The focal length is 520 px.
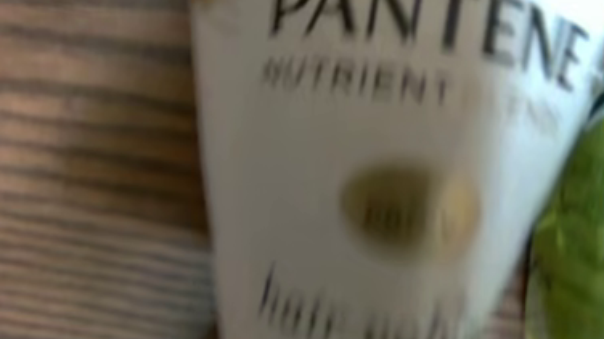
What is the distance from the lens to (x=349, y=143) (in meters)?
0.062

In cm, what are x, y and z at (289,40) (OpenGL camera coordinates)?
(-0.1, 1.6, -6.4)

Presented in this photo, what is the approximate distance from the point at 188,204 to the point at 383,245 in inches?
2.23

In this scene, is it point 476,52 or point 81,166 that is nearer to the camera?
point 476,52

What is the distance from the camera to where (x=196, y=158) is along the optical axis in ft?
0.342

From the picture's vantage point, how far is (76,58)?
0.099m

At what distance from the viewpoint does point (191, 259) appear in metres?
0.111

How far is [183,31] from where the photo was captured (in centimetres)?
9.7

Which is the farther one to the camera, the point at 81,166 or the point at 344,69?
the point at 81,166

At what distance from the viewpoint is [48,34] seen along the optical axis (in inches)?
3.84

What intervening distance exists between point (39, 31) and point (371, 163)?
72 millimetres

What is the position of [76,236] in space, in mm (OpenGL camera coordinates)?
(-48, -14, -110)

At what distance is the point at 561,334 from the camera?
102mm

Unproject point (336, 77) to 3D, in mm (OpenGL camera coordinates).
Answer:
(4, 11, -62)

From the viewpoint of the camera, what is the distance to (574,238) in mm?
97

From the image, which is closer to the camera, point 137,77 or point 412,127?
point 412,127

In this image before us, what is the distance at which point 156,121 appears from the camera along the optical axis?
102 mm

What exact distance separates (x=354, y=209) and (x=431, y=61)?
1.9 cm

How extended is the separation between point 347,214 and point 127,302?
0.240 ft

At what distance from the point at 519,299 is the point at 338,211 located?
0.228 ft

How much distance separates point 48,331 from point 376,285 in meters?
0.091
